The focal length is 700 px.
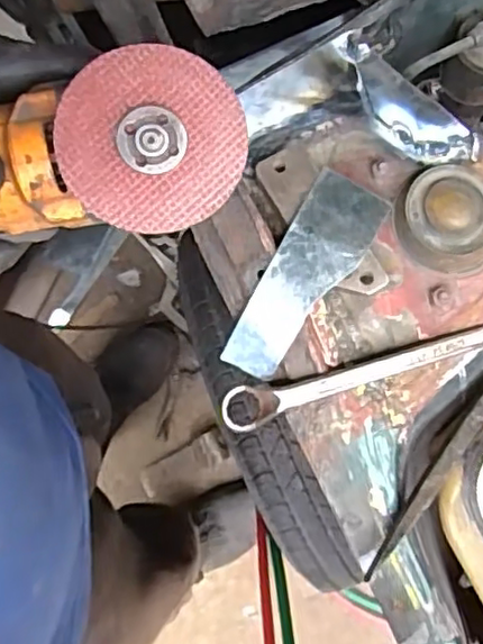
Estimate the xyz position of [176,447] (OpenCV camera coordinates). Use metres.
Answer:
(-0.109, 0.221, 1.385)

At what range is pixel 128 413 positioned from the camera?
4.403ft

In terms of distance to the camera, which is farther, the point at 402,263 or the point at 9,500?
the point at 402,263

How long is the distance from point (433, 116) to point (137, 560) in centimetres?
53.1

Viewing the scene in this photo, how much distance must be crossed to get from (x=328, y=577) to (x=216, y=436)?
0.505 meters

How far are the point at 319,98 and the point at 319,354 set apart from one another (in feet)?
0.638

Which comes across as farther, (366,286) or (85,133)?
(366,286)

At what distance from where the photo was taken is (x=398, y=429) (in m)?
0.446

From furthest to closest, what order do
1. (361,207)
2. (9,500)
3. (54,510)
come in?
(361,207)
(54,510)
(9,500)

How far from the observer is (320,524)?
83.3 cm

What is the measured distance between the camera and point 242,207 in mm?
440

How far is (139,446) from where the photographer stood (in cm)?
140.1

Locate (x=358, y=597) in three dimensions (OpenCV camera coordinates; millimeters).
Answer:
(223, 487, 1356)

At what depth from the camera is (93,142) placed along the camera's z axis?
30.2cm

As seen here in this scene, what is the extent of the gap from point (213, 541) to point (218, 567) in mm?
62

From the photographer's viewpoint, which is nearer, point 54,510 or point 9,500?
point 9,500

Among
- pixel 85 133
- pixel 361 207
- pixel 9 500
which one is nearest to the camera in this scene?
pixel 85 133

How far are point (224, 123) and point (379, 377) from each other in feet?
0.670

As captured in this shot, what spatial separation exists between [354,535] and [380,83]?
313mm

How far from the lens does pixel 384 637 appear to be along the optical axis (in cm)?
134.4

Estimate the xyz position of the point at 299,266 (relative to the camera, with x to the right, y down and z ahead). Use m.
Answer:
(0.038, -0.036, 0.437)

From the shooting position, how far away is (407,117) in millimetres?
483

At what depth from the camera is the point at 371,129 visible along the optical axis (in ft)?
1.599
